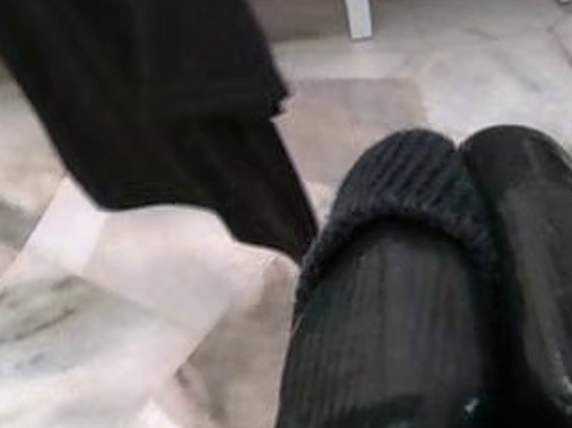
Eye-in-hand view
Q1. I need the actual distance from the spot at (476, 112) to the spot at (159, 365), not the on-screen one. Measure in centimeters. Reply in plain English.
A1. In the real scene, the spot at (476, 112) and the spot at (159, 365) are separated by 62.3cm, point to point.

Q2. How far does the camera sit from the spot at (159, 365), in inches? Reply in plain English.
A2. From the viewpoint of this photo, the spot at (159, 365) is 39.0in away.

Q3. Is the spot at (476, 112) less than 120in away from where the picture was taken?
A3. Yes.

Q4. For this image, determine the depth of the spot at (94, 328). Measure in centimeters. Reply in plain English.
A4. Relative to the camera, the spot at (94, 328) sits at a depth of 104.9cm.

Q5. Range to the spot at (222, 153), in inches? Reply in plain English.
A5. The camera sees the spot at (222, 153) at a depth of 25.5in.

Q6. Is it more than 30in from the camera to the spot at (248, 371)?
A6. Yes.

